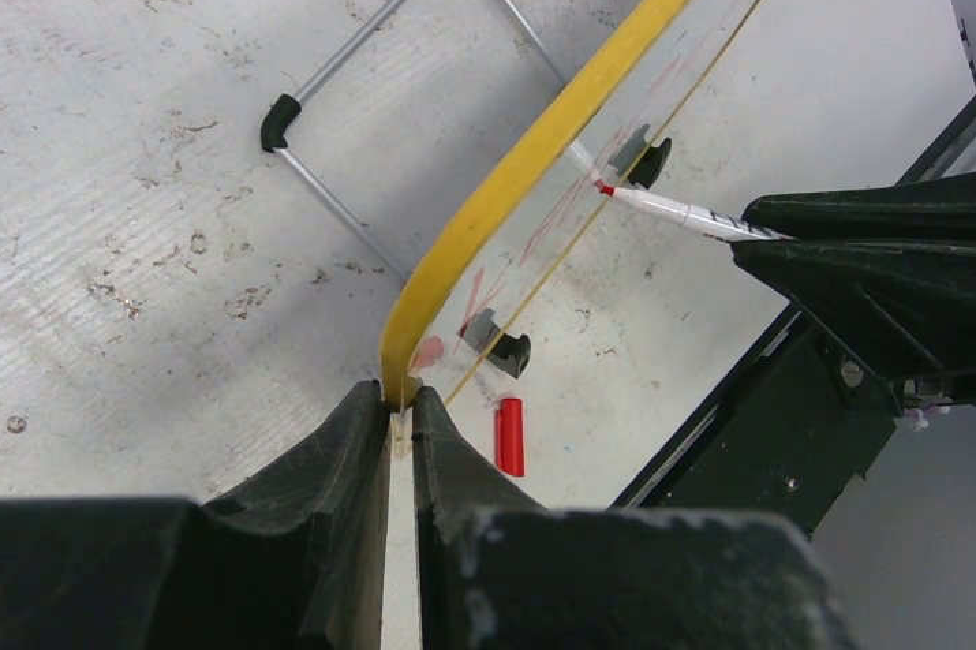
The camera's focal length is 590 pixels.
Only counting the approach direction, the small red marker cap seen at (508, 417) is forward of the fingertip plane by 8.3 cm.
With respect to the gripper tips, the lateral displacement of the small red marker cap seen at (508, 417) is 5.2 cm to the right.
